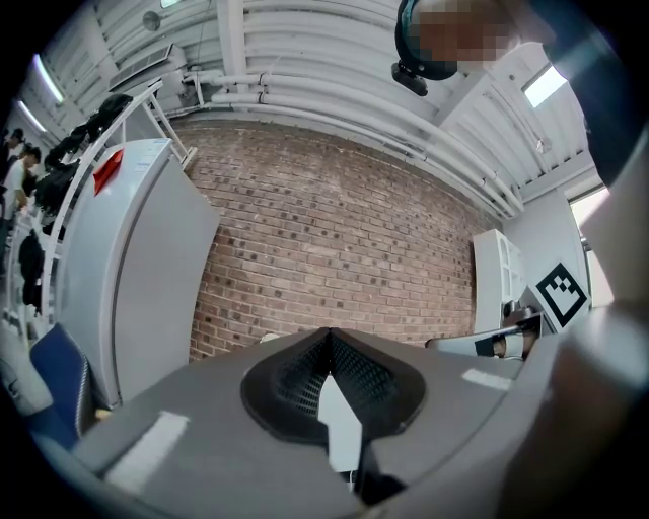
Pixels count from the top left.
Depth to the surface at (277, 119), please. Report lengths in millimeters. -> 1030 mm
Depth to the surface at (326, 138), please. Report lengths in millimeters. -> 1098 mm
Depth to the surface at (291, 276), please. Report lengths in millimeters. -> 825 mm
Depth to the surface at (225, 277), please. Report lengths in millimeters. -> 751 mm
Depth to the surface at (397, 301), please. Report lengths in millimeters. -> 916 mm
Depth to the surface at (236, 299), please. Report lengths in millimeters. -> 741 mm
